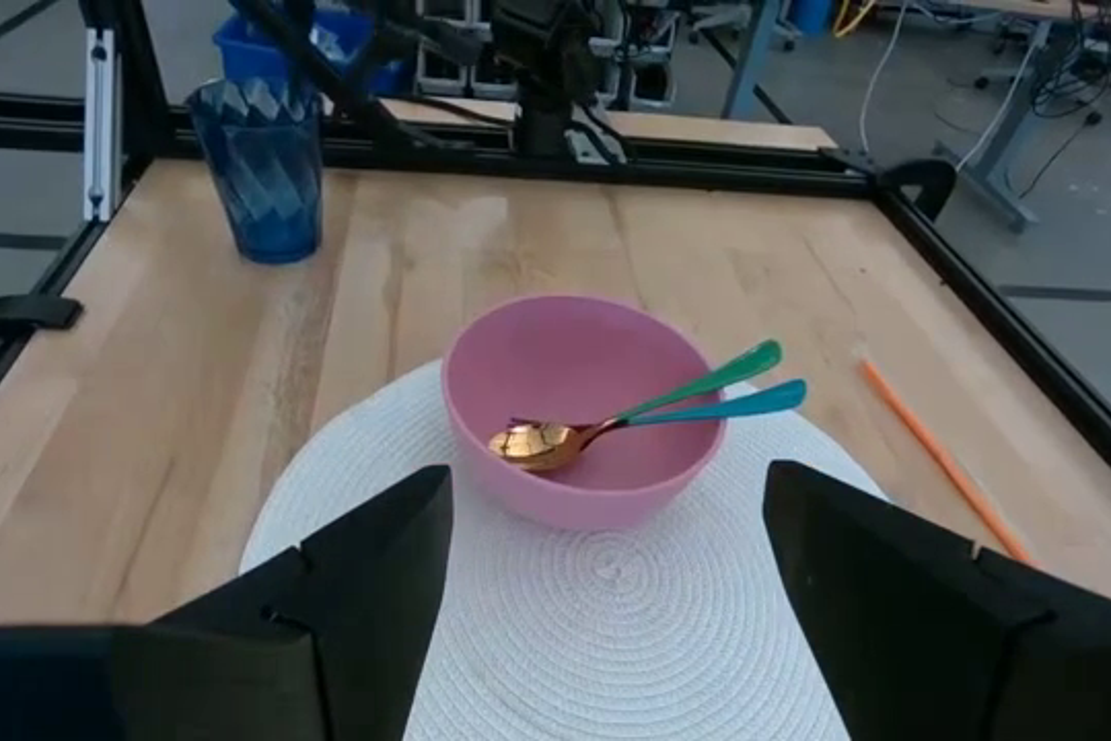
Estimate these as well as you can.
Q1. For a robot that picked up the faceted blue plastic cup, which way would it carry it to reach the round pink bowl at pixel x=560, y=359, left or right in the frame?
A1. right

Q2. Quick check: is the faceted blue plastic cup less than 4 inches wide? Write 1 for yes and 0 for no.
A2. 1

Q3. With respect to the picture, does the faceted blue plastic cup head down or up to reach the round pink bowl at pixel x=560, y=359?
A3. down

